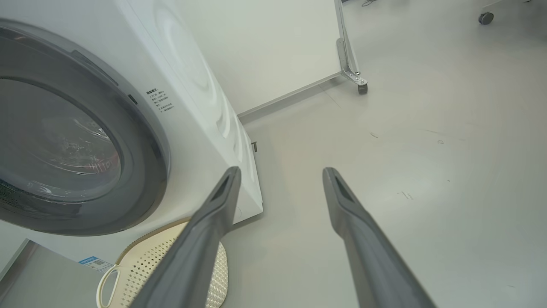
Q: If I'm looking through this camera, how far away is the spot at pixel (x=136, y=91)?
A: 367 mm
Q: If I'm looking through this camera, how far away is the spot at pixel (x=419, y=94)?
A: 802 mm
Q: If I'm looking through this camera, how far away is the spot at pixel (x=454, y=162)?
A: 548 mm
